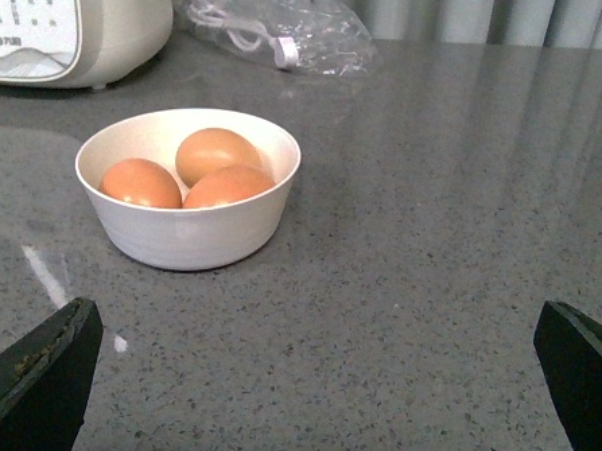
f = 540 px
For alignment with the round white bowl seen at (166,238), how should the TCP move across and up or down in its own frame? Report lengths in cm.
left by 5.5cm, down by 7.4cm
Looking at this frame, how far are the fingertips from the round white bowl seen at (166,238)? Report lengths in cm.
16.1cm
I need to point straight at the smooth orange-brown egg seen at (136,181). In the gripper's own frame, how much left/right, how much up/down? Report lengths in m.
left by 0.073m, down by 0.059m
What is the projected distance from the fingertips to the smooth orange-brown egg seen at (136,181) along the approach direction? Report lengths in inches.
6.3in
